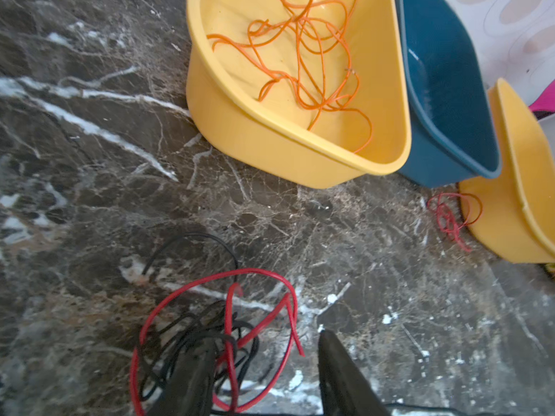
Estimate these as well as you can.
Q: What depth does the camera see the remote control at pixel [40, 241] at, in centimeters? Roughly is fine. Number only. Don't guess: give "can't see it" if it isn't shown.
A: can't see it
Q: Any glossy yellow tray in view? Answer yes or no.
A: yes
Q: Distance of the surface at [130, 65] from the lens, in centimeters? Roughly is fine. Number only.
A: 15
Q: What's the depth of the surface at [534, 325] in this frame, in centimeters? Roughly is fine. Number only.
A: 37
